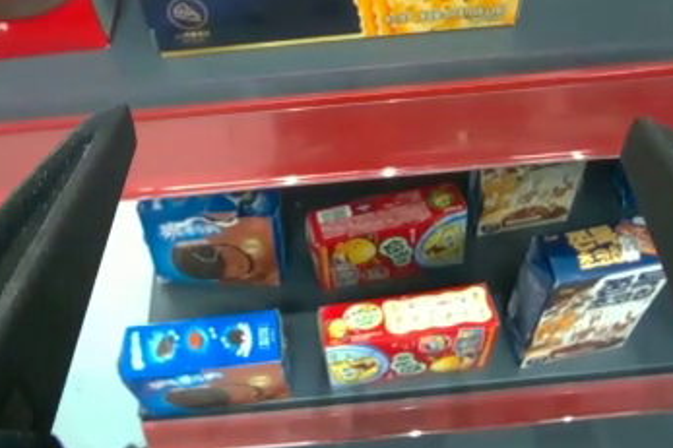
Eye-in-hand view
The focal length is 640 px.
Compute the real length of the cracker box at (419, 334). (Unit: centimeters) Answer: 14.3 centimetres
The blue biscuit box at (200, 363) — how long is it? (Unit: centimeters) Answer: 12.8 centimetres
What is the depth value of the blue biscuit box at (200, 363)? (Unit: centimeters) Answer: 49.3 centimetres
